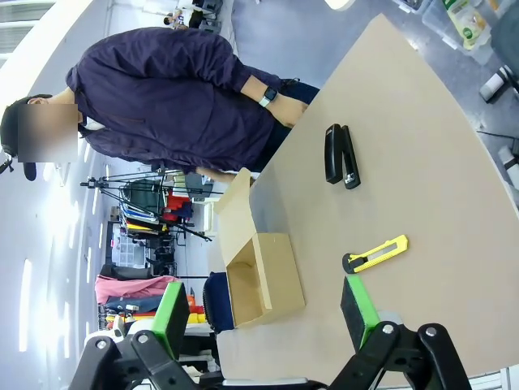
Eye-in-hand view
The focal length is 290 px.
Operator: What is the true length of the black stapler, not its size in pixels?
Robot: That's around 0.099 meters.
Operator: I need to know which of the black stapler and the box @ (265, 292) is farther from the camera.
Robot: The box.
